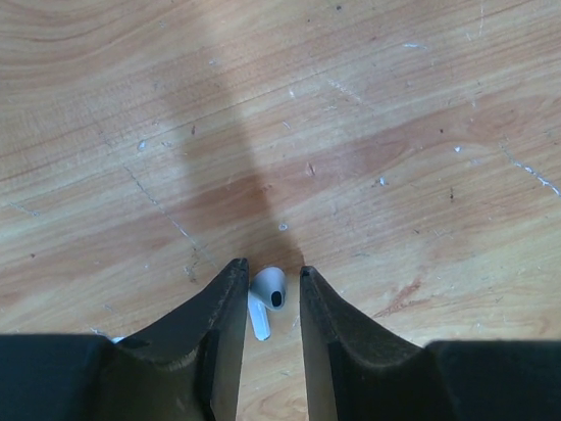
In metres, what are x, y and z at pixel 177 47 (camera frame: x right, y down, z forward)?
(-0.032, -0.051, 0.124)

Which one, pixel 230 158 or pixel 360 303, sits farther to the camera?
pixel 360 303

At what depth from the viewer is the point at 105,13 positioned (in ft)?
0.39

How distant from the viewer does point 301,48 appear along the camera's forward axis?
0.13m

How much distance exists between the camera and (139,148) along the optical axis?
0.435ft

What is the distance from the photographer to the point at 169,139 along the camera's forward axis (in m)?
0.13

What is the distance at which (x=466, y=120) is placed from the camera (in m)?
0.14

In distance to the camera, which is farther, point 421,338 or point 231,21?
point 421,338

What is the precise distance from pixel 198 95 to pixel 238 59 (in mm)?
17

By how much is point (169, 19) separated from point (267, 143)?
0.159 ft

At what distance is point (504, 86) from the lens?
140mm

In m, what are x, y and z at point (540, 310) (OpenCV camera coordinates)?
(0.113, 0.043, 0.173)

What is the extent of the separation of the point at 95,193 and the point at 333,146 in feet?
0.28

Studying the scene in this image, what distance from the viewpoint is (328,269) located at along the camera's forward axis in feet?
0.51

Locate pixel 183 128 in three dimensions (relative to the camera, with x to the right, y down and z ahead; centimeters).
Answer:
(-3.2, -2.7, 13.2)

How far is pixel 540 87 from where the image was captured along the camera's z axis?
0.14 m

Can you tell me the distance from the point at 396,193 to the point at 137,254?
9.8 cm

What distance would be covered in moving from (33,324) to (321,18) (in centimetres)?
15.1

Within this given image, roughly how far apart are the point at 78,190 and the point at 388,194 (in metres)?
0.11

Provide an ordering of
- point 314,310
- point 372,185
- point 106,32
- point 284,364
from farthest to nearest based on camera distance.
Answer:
point 284,364 → point 372,185 → point 106,32 → point 314,310

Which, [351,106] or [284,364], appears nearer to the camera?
[351,106]

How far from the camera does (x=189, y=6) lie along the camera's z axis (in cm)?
12.1

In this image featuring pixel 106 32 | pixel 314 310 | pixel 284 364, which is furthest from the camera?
pixel 284 364
